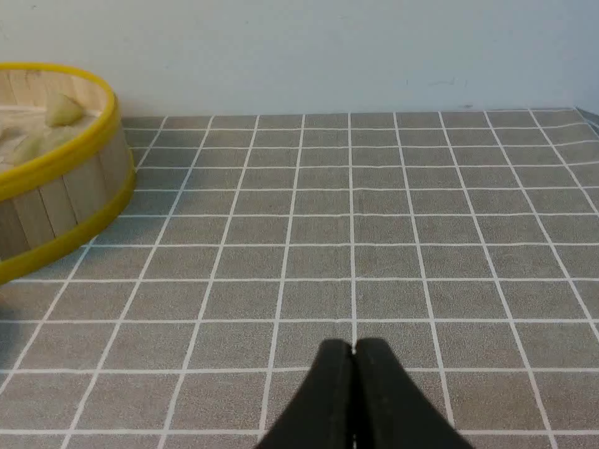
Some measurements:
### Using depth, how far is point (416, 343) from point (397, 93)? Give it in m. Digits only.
0.312

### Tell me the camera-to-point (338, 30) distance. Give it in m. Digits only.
0.518

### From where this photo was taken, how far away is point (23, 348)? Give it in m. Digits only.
0.318

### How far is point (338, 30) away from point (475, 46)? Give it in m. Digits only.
0.129

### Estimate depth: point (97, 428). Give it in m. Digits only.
0.275

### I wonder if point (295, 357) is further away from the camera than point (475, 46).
No

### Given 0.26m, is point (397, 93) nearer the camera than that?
No

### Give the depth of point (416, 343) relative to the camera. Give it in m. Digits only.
0.310

